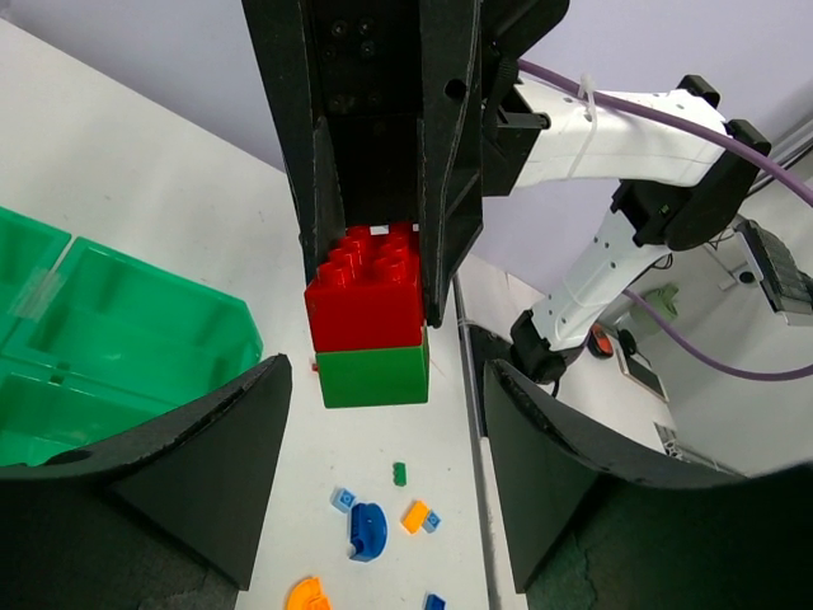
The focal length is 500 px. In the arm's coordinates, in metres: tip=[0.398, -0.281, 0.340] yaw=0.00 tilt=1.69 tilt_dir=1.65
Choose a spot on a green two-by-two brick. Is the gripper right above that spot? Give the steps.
Green two-by-two brick: pixel (362, 378)
Spot straight below the gripper: (385, 367)
Gap right in the picture ≈ -0.005 m
Gap up in the picture ≈ -0.003 m
Picture right, in the arm's axes = (cos(yaw), sin(yaw)) = (cos(0.00), sin(0.00)) = (1.000, 0.000)
Picture up, in the arm's axes = (-sin(yaw), cos(yaw)) = (0.000, 1.000)
Move = gap right × picture right + gap up × picture up = -0.005 × (1.000, 0.000) + (-0.003) × (0.000, 1.000) = (-0.005, -0.003) m
Goal = tip + move = (0.398, -0.281) + (-0.005, -0.003) = (0.393, -0.284) m
Distance to move = √((-0.005)² + (-0.003)²) = 0.006 m
Lined up (within 0.02 m)? 0.006 < 0.02, so yes
